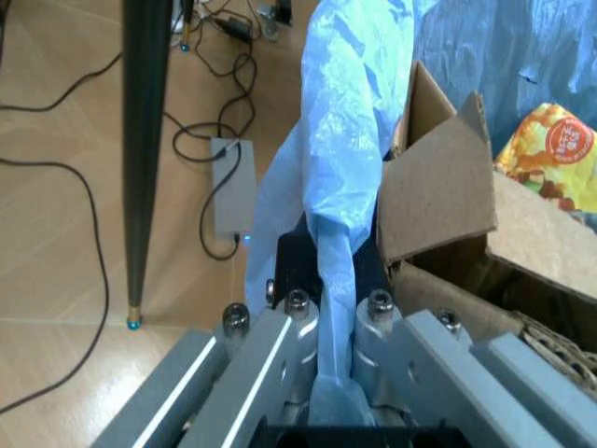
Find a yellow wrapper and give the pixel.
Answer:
(550, 150)

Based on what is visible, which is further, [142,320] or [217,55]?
[217,55]

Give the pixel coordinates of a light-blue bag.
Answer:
[345,113]

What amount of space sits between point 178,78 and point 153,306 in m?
0.617

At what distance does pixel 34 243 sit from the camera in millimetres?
731

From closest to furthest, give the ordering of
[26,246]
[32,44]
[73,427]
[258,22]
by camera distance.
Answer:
[73,427] < [26,246] < [32,44] < [258,22]

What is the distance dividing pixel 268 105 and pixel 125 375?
812 millimetres

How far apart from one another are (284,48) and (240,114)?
1.259ft

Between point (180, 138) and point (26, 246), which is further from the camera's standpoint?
point (180, 138)

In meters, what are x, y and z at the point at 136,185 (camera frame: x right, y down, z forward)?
(-0.230, -0.044, 0.426)

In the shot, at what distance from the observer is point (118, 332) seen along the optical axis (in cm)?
72.3

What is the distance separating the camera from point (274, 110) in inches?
45.38

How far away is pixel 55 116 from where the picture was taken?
2.820ft

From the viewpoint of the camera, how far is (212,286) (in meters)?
0.835

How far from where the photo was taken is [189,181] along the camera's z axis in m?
0.927

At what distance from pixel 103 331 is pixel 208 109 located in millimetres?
617

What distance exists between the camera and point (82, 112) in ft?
2.928

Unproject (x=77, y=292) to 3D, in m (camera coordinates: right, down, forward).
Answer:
(-0.536, 0.119, 0.724)

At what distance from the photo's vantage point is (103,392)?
67.1 cm
